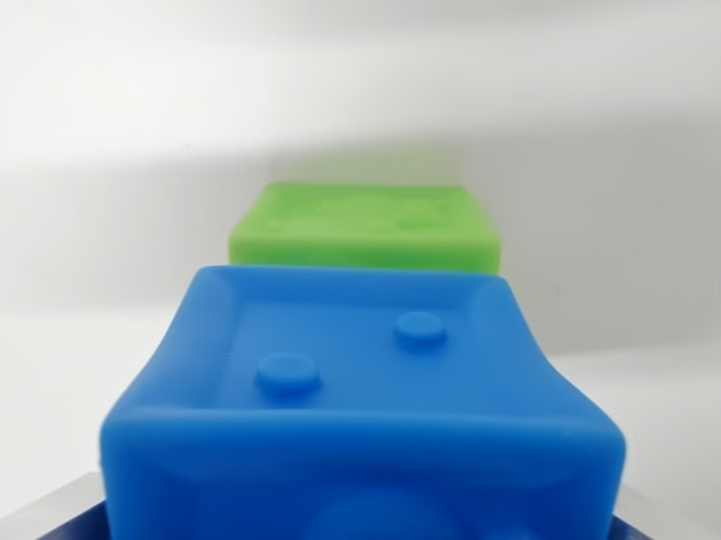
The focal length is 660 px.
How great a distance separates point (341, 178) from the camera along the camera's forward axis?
177 millimetres

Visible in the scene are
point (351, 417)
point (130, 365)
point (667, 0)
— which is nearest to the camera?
point (351, 417)

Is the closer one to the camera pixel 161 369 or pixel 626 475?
pixel 161 369

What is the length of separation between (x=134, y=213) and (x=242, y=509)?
124 millimetres

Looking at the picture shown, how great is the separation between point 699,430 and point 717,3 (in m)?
0.120

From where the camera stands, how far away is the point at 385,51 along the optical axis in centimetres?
16.7

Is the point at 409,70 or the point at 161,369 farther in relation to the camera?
the point at 409,70

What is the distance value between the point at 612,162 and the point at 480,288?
0.090 meters

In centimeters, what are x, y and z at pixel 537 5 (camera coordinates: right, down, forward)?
(4.4, -6.6, 16.3)

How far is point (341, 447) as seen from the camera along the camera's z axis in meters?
0.072

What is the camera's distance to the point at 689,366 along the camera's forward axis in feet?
0.630

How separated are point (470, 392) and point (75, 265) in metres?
0.143

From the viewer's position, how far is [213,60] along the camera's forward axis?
169 millimetres

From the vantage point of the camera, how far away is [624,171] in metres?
0.175

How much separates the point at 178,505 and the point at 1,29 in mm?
146

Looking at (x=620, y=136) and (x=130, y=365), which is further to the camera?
(x=130, y=365)

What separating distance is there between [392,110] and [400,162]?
1.4cm

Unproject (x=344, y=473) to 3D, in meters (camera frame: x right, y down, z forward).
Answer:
(-0.002, 0.022, 0.073)

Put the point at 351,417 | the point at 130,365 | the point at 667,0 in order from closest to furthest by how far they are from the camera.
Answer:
the point at 351,417, the point at 667,0, the point at 130,365

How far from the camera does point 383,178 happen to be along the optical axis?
0.580 feet

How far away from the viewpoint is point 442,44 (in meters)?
0.166

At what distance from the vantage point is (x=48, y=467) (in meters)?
0.207

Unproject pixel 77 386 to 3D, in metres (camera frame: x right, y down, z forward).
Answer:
(-0.084, 0.035, 0.198)
